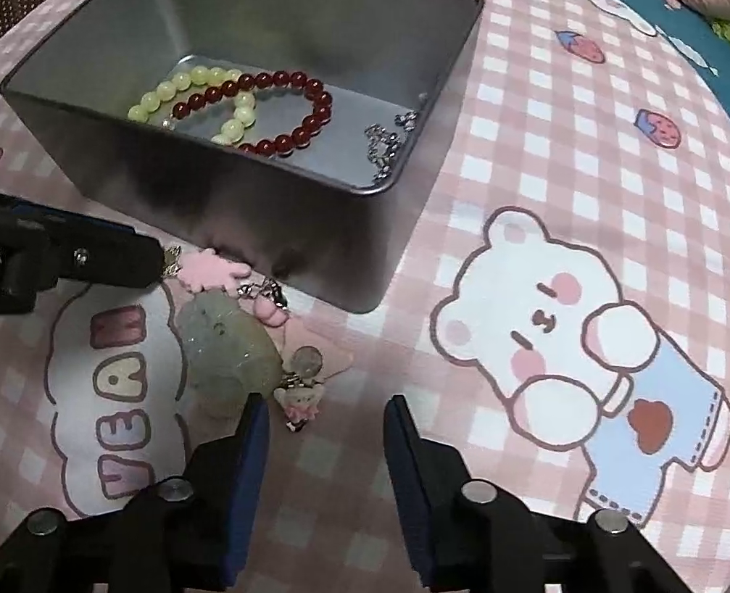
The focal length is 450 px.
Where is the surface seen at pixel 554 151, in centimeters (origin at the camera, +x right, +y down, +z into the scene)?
(8.4, -6.3, 17.6)

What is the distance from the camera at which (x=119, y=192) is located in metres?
0.139

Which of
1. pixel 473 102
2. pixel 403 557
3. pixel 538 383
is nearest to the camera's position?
pixel 403 557

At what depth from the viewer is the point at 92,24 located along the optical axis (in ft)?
0.422

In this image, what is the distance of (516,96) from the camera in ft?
0.616

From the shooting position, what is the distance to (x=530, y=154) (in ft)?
0.573

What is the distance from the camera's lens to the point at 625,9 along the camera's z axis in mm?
232

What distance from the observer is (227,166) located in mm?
95

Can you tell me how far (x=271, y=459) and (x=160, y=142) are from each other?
9.6cm

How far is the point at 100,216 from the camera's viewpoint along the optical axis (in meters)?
0.160

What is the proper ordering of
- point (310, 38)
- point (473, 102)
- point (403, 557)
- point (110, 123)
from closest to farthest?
point (110, 123)
point (403, 557)
point (310, 38)
point (473, 102)

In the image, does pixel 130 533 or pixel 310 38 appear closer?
pixel 130 533

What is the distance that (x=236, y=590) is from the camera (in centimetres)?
11.3

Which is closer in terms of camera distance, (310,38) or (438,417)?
(438,417)

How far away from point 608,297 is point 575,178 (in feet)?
0.176

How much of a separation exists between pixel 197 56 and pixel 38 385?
0.171m

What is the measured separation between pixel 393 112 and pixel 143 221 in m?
0.111

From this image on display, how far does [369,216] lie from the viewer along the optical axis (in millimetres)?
92

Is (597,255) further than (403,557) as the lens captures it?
Yes

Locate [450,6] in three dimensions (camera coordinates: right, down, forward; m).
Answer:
(0.030, -0.095, 0.124)

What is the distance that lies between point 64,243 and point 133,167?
32 mm

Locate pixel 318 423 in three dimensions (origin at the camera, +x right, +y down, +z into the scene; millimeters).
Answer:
(-14, 39, 134)

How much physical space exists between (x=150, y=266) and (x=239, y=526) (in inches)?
3.85
